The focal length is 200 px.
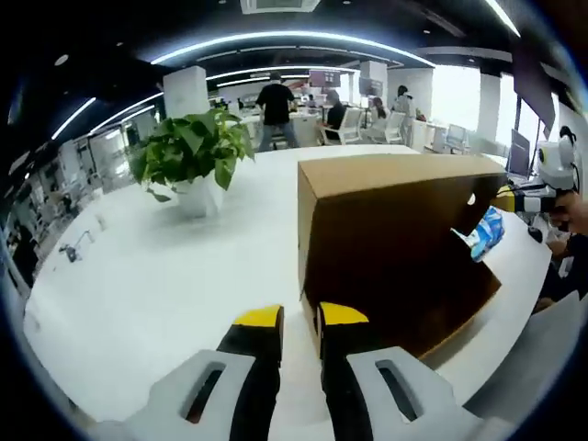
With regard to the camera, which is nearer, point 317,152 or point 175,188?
point 175,188

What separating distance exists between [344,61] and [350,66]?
296 millimetres

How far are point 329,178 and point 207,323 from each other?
0.295 meters

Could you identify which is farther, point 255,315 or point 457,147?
point 457,147

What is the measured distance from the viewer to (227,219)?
0.501 metres

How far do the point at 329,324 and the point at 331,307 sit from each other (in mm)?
18

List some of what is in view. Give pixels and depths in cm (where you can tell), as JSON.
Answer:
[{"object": "white table", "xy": [147, 295], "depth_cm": 28.6}, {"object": "brown cardboard shoe box", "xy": [395, 258]}, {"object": "potted plant", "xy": [188, 152]}]

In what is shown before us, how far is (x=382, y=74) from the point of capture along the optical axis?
4505 mm

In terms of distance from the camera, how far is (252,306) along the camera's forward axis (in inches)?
11.40

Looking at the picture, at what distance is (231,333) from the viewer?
0.073 metres

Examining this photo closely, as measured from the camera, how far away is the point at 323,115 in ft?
8.885

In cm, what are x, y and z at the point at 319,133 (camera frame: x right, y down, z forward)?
(28.3, -132.1, 280.6)

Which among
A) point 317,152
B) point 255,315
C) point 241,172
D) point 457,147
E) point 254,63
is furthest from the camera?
point 254,63

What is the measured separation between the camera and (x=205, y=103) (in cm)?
430.0

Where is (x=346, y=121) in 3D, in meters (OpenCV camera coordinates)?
(0.647, -1.371, 2.450)

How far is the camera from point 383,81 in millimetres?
4626

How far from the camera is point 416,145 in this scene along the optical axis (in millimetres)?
3457

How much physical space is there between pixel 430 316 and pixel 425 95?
5984 mm
